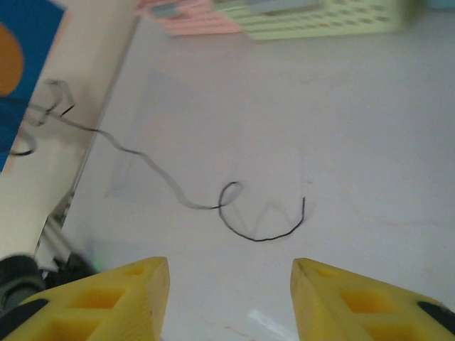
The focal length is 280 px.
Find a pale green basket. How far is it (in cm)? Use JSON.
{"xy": [337, 17], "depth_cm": 26.9}
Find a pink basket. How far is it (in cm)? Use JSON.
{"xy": [196, 19], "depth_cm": 41.5}
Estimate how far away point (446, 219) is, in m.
0.203
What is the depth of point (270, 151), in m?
0.322
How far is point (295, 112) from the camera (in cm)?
31.4
